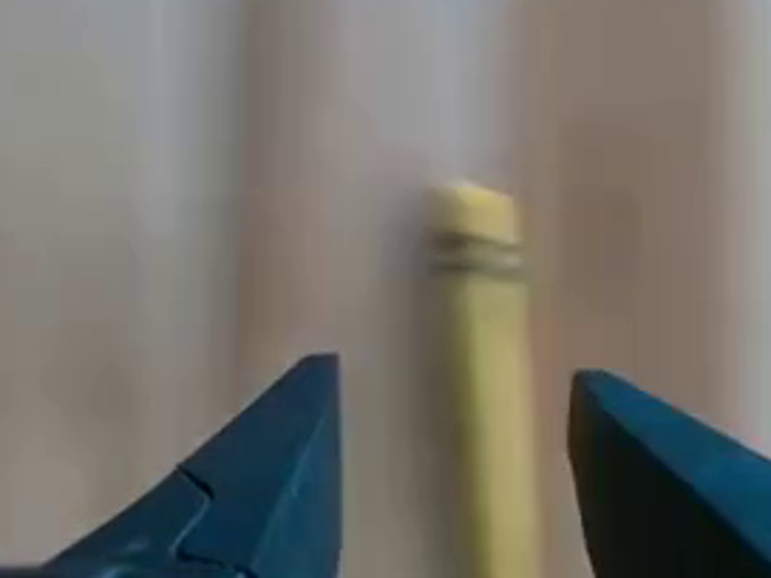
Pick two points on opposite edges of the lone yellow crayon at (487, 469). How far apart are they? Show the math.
True span ≈ 1.3 cm
Edges: (457, 472), (536, 465)
Span in pixels = √((536 − 457)² + (472 − 465)²) = 79 px
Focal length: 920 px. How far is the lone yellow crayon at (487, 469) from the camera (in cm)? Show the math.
Depth = focal length × true span / span in pixels = 920 × 1.3 / 79 = 15.1 cm
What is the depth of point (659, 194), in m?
0.153
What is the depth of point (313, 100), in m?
0.145
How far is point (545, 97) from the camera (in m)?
0.151
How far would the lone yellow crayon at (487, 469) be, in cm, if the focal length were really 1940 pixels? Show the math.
Depth = focal length × true span / span in pixels = 1940 × 1.3 / 79 = 31.9 cm
